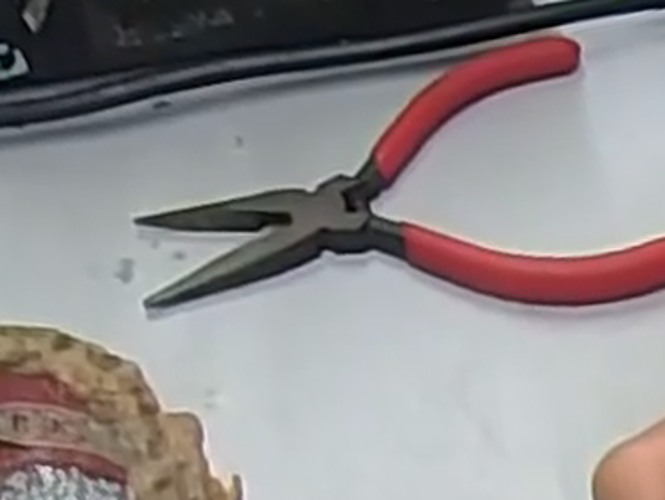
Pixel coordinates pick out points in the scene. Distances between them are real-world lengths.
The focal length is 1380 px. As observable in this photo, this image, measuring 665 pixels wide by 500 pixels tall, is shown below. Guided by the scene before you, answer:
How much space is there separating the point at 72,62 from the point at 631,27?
6.03 inches

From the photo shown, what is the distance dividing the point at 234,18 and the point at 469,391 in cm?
13.1

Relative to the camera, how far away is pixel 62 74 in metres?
0.381

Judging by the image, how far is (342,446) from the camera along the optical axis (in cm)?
29.4

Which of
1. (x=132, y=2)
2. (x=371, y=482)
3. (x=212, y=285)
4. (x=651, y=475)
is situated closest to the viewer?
(x=651, y=475)

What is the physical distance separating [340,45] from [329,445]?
0.410 feet

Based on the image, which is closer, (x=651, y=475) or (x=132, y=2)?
(x=651, y=475)

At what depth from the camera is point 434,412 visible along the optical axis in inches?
11.69

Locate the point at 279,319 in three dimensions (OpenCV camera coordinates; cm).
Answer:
(-1.2, 1.6, 32.2)

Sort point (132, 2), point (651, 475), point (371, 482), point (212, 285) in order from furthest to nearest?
point (132, 2) → point (212, 285) → point (371, 482) → point (651, 475)

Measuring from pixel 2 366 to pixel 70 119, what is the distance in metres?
0.116

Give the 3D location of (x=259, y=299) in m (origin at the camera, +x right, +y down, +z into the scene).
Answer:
(-0.017, 0.011, 0.327)

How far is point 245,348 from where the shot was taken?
1.042 ft

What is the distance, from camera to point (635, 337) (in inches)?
12.12

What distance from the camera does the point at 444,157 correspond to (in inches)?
13.71

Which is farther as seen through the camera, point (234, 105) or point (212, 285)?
point (234, 105)

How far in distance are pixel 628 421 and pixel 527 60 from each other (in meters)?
0.117

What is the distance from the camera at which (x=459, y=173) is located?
34.5cm

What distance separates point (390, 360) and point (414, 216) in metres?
0.041

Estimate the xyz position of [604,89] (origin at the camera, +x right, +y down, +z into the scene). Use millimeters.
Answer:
(73, -43, 367)

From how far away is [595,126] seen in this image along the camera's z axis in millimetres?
359

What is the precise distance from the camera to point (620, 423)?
29.4 centimetres
